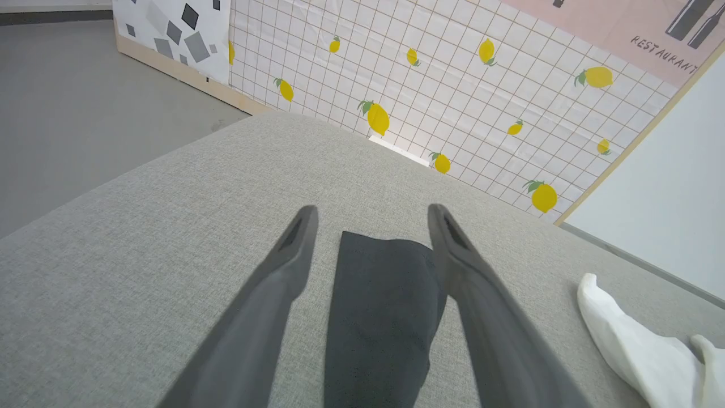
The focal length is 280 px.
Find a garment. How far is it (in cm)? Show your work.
Location: (388, 295)
Edges: (329, 318), (434, 333)
Size in pixels = √((434 − 329)² + (333 − 318)²) = 106 px
Real size ≈ 7.7 cm
Depth = focal length × real size ÷ size in pixels = 280 × 7.7 ÷ 106 = 20.3 cm
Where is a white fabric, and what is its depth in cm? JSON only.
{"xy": [650, 358], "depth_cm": 22.4}
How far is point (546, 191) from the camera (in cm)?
87.0
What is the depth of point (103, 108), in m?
0.881
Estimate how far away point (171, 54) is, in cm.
105.4
